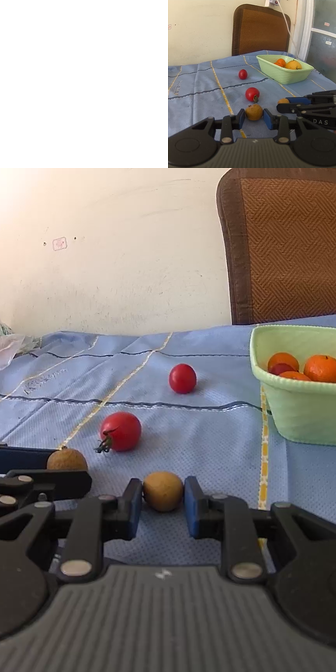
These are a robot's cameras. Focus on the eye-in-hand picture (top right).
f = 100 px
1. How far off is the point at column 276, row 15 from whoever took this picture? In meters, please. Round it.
0.43 meters
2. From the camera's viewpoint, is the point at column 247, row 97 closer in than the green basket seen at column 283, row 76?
Yep
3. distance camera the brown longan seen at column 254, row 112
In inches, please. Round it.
6 inches
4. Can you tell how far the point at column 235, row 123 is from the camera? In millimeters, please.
97 millimeters
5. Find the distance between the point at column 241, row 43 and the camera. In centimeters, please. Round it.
45 centimeters
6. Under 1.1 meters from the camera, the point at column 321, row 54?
Yep
